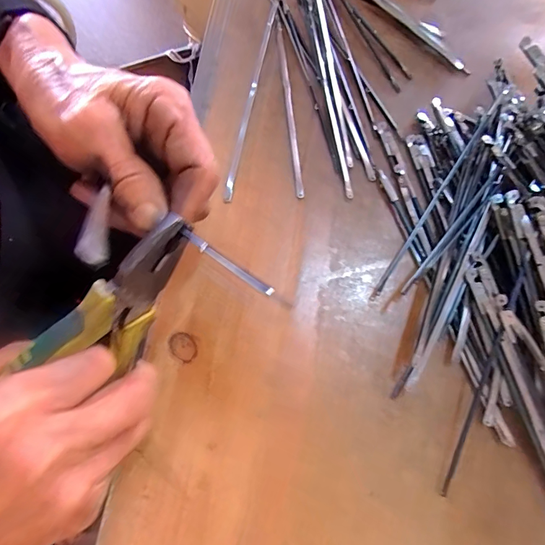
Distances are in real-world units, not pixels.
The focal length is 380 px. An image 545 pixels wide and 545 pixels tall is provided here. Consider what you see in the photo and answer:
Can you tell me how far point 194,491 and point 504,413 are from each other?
0.19 meters

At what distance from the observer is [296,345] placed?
0.25 metres

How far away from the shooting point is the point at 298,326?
0.25m

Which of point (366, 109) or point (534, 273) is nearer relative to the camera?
point (534, 273)

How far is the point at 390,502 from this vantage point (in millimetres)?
223

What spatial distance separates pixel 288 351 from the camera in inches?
9.84

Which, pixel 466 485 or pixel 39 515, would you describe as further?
pixel 466 485

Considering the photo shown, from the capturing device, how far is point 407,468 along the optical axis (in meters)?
0.23

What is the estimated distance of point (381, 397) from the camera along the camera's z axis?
0.787 ft

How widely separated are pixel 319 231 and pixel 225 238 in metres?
0.07

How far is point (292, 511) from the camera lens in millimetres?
222

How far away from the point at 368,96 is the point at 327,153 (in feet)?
0.19

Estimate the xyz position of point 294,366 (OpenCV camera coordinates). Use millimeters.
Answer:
(14, 61, 248)

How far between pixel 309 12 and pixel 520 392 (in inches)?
12.66

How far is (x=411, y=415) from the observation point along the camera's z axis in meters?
0.24

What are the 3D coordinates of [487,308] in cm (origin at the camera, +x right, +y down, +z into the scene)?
(13.1, 2.2, 23.1)

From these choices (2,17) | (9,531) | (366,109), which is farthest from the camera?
(366,109)

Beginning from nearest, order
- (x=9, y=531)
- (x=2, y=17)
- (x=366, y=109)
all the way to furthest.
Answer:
(x=9, y=531), (x=2, y=17), (x=366, y=109)

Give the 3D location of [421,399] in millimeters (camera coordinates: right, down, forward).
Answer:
(93, 79, 238)

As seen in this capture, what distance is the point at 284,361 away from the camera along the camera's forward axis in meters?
0.25

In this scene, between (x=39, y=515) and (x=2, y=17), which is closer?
(x=39, y=515)

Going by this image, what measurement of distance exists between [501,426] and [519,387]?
1.03 inches

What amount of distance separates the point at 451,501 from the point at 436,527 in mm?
16
